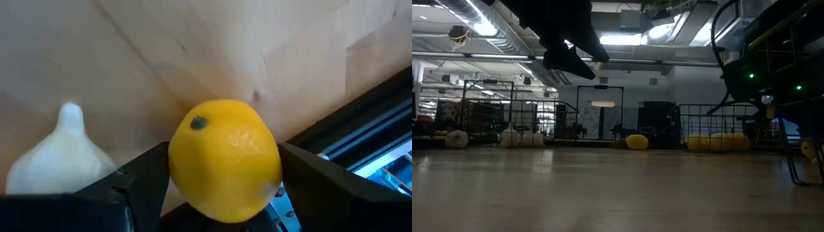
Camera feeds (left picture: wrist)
Query: gripper aperture needed for the lemon located at [224, 158]? A rough figure will do. Say it as you would aloud.
Result: Five centimetres
Query: What's the range from the camera to the lemon located at [224, 158]? A rough figure will do. Say it as you would aloud.
Result: Eight centimetres
